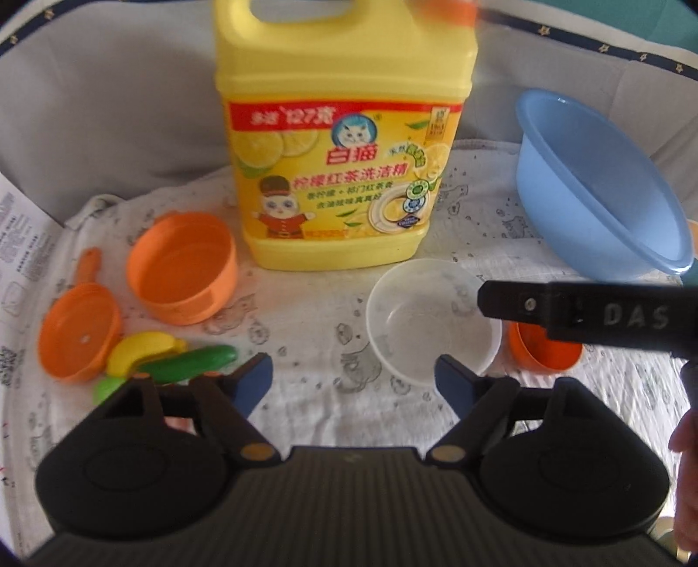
Depth ordering question: the spot at <290, 75> in front of the spot at <559, 166> relative to the camera?
A. Yes
B. No
Answer:
A
Depth ordering question: the spot at <296, 365> in front of the spot at <443, 205> relative to the camera?
A. No
B. Yes
Answer:
B
Depth ordering question: the spot at <143, 422> in front of the spot at <474, 128> relative to the camera?
A. No
B. Yes
Answer:
B
Depth to the spot at <90, 149>, please.
A. 17.0 inches
B. 6.5 inches
C. 10.6 inches
Answer:
C
How far are the spot at <90, 149> and the spot at <559, 166> from each other?
A. 19.4 inches
B. 28.4 inches
Answer:
A
